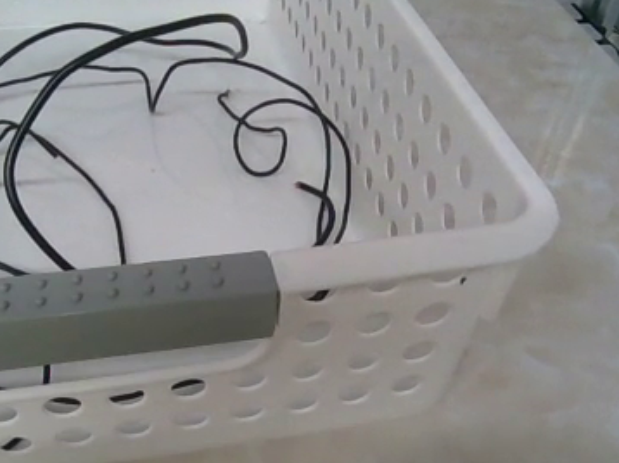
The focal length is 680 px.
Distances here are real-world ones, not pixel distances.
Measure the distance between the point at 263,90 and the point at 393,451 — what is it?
0.194m

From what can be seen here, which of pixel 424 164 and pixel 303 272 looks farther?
pixel 424 164

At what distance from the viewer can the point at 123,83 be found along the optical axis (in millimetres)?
325

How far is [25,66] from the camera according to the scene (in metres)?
0.329

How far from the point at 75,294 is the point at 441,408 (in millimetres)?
127

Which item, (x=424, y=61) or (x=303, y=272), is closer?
(x=303, y=272)

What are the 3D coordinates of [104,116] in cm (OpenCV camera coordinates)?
(-9.2, -5.1, 30.5)

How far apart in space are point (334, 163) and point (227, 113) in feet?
0.203

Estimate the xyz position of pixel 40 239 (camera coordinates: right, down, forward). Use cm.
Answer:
(-9.7, 0.3, 24.0)

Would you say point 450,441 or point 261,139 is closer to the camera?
point 450,441

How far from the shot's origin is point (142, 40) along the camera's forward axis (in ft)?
1.148

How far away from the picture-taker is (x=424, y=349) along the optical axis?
0.168m

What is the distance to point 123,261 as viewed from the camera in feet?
0.777

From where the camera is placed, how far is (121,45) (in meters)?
0.341

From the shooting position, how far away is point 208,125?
12.04 inches

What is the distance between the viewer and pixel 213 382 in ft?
0.502

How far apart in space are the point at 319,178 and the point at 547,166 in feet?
0.344
